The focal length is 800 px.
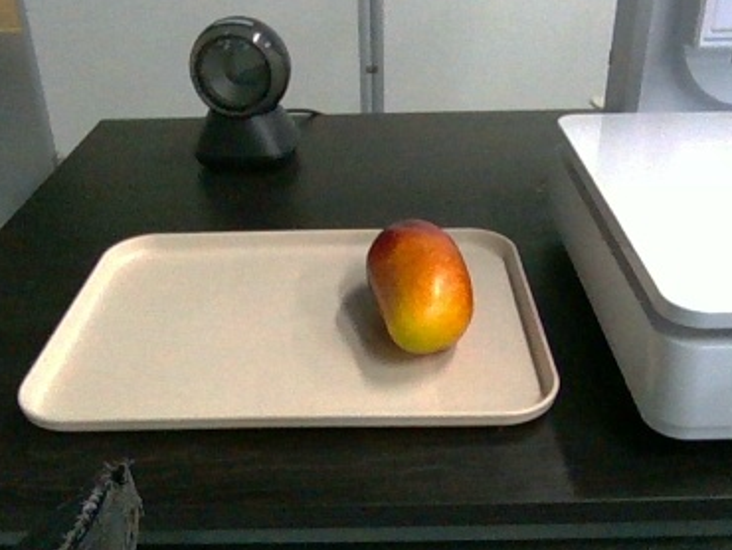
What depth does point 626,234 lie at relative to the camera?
0.42 meters

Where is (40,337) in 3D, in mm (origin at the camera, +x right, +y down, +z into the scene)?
(-211, 41, 520)

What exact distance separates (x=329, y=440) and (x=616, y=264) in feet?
0.60

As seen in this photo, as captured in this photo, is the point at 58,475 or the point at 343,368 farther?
the point at 343,368

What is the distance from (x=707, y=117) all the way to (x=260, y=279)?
0.35 m

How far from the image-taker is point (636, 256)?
408 millimetres

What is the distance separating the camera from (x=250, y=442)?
424 mm

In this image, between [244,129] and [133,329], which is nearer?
[133,329]

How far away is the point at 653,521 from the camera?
14.78 inches

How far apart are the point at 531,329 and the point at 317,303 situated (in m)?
0.14

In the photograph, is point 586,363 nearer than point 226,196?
Yes

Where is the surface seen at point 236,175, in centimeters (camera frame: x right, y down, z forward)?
(-12.0, -9.3, 74.7)

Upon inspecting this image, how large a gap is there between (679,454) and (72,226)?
1.640 ft

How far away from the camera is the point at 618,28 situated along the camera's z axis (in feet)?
2.31

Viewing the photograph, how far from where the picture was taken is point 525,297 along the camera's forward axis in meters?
0.51

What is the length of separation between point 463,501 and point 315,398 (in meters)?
0.11

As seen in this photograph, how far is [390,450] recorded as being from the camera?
1.356 ft

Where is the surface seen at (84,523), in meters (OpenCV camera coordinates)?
(-0.030, 0.027, 0.085)

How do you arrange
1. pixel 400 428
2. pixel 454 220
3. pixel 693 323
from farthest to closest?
pixel 454 220, pixel 400 428, pixel 693 323

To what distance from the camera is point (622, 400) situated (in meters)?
0.44

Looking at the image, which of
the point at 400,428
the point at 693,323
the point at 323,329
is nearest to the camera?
the point at 693,323

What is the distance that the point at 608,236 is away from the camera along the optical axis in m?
0.45

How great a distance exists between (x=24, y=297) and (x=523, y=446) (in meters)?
0.36
